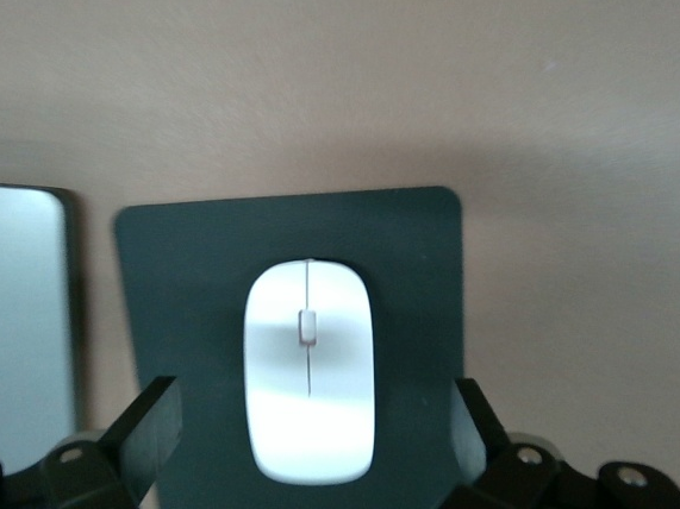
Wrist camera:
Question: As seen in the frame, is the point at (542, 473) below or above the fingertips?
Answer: The point at (542, 473) appears below the fingertips in the frame.

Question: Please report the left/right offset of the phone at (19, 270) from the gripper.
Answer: That's 0.132 meters to the left.

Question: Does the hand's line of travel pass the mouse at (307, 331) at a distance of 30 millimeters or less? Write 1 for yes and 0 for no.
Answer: 1

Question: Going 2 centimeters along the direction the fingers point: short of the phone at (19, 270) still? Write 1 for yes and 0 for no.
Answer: 1

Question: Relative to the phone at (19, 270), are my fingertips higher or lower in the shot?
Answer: The fingertips are lower in the shot.

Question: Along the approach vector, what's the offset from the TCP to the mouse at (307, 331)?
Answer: It's 0.030 meters.

